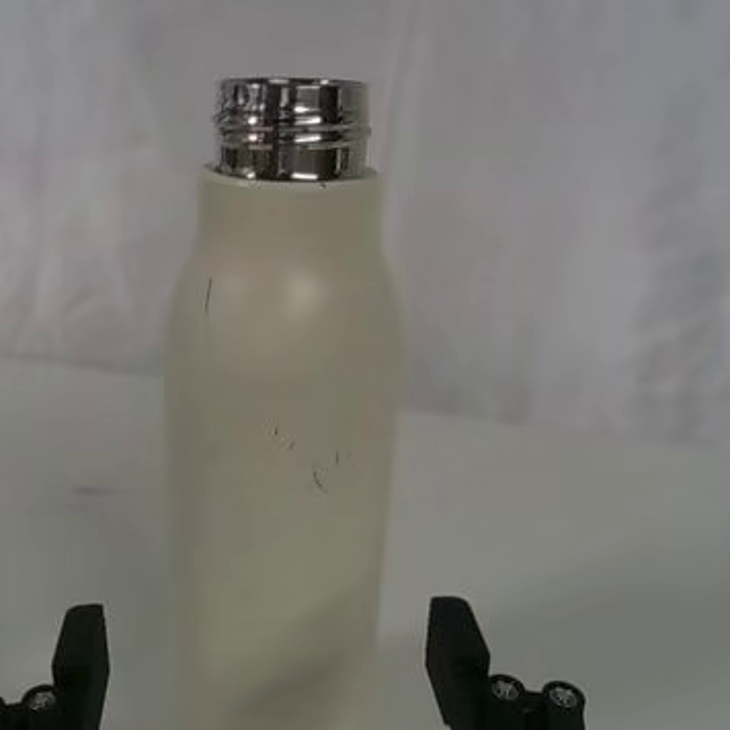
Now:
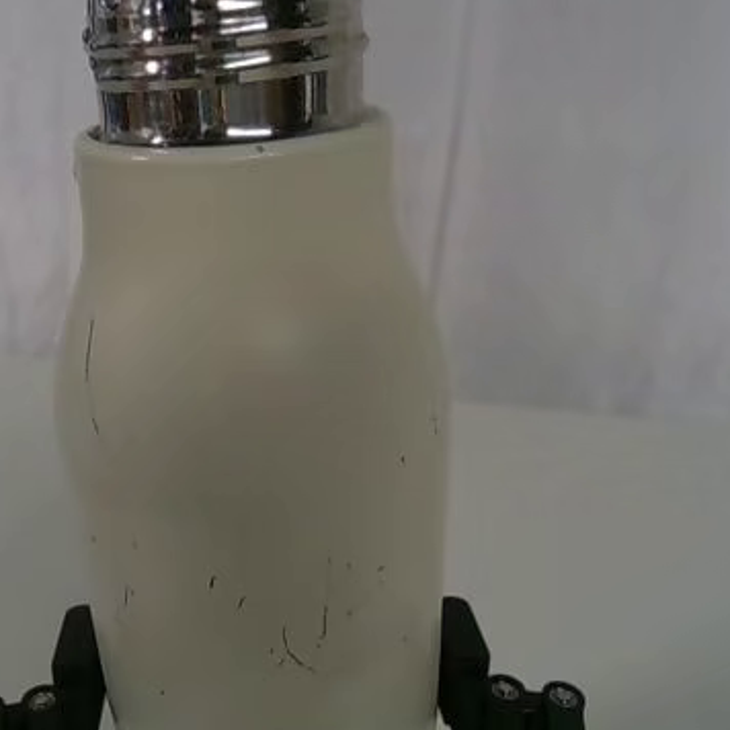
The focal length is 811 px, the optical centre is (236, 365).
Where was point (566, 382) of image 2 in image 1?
[462, 395]
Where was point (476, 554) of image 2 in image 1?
[392, 514]
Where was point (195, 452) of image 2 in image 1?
[277, 342]
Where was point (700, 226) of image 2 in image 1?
[567, 272]
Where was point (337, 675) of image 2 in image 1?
[339, 485]
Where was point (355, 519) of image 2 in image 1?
[356, 388]
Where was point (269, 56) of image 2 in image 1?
[320, 137]
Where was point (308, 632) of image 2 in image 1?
[326, 455]
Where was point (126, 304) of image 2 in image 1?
[242, 261]
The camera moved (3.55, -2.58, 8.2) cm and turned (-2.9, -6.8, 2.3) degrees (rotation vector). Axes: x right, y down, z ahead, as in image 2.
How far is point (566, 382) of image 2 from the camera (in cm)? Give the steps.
In image 1: (462, 395)
Lens distortion: small
With the camera's turn undone = (462, 395) rotated by (2.9, 6.8, -2.3) degrees = (570, 343)
Shift in y = 343 - 382 = -39 px
Pixels from centre = 343 - 365 = -22 px
Depth = (focal length × move down - pixels from centre × move ahead) / shift = (811 × (-2.58) - (-22) × 8.2) / (-39) = (-2092.38 - (-180.4)) / (-39) = -1911.98 / (-39) = 49.0 cm
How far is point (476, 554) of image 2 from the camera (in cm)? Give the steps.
In image 1: (392, 514)
Lens distortion: small
With the camera's turn undone = (392, 514) rotated by (2.9, 6.8, -2.3) degrees = (498, 467)
Shift in y = 467 - 554 = -87 px
Pixels from centre = 467 - 365 = 102 px
Depth = (focal length × move down - pixels from centre × move ahead) / shift = (811 × (-2.58) - 102 × 8.2) / (-87) = (-2092.38 - 836.4) / (-87) = -2928.78 / (-87) = 33.7 cm
